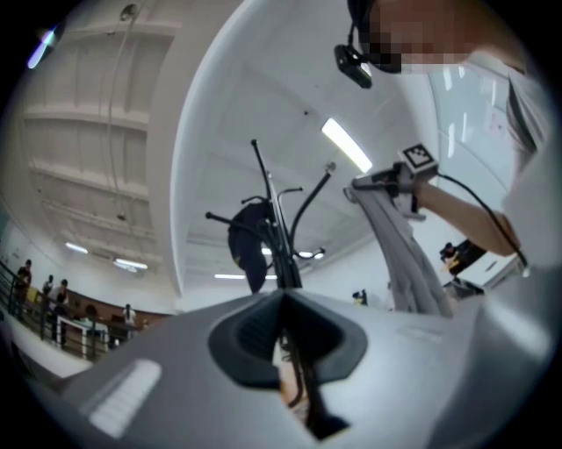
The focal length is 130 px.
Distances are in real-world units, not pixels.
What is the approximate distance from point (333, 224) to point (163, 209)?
15.963 feet

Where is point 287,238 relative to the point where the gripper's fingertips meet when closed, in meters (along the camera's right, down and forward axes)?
(0.008, -0.017, 0.232)

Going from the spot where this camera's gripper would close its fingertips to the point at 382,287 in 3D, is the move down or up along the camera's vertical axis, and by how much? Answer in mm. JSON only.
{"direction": "down", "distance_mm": 2150}

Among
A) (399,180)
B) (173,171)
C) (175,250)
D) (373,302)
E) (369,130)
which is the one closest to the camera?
(399,180)

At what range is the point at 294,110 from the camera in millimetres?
1779

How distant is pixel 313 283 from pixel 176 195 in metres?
6.21

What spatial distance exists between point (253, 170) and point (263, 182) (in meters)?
0.39

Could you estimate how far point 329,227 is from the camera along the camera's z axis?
4.85m

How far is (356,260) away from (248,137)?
5.43m

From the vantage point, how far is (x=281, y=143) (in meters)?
2.24

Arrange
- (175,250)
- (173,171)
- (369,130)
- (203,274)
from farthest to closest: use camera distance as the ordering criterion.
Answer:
(203,274) > (369,130) > (175,250) > (173,171)

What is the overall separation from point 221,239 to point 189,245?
106.9cm

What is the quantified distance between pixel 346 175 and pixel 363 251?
10.783ft

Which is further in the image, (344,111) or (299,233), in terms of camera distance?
(299,233)

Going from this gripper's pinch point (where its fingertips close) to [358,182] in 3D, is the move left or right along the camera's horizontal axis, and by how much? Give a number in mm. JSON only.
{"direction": "right", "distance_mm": 177}

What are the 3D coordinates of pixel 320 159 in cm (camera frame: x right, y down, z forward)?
(85.7, -143.4, 263.9)

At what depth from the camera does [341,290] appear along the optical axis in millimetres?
4783

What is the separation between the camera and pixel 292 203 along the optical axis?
141.89 inches

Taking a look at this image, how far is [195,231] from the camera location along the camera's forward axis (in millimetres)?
3593

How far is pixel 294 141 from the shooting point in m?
2.25

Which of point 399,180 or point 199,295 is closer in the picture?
point 399,180

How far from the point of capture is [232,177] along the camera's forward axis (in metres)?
2.60

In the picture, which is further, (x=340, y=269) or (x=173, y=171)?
(x=340, y=269)

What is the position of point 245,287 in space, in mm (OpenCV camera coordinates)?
(-1739, 3020, 5927)

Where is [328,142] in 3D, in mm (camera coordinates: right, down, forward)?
(956, -1671, 2338)

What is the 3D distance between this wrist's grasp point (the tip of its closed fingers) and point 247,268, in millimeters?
262

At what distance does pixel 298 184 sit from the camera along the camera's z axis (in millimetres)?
3076
